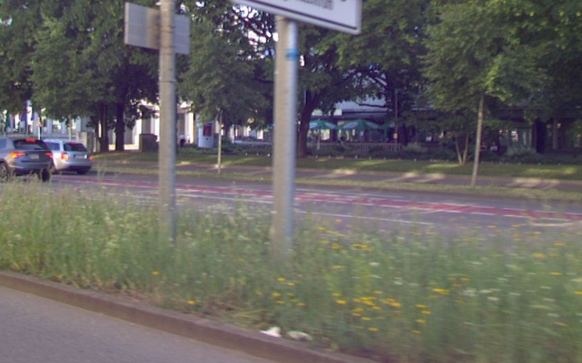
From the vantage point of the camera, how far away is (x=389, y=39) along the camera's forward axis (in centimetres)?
3021

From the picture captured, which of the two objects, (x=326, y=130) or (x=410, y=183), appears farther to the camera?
(x=326, y=130)

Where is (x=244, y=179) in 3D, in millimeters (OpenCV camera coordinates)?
(-1947, -115, 28415)

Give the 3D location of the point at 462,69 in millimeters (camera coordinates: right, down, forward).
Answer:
(5074, -3274, 20686)

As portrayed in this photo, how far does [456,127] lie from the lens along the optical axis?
1170 inches

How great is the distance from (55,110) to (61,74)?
1880 mm

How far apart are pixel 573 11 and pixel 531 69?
2087mm

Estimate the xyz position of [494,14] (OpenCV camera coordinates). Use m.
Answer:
(6.02, -4.84, 20.49)

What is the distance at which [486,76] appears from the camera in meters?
20.7

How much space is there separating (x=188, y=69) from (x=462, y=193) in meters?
13.4

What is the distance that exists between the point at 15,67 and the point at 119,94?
6431 millimetres

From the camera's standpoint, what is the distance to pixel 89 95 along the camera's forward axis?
1273 inches

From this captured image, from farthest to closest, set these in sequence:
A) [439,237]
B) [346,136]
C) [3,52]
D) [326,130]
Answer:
[346,136], [326,130], [3,52], [439,237]

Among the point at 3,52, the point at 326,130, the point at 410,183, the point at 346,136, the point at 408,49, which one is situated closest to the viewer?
the point at 410,183

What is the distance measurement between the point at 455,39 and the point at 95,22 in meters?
20.2

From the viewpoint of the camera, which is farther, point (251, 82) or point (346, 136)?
point (346, 136)

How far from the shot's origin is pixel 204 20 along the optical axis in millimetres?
32586

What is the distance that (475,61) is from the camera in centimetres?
2243

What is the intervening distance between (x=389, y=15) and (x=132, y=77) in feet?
63.5

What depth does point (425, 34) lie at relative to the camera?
3420 cm

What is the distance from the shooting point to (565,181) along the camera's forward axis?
80.2 ft

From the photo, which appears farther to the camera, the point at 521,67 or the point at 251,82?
the point at 251,82

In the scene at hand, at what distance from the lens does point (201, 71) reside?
26335 mm
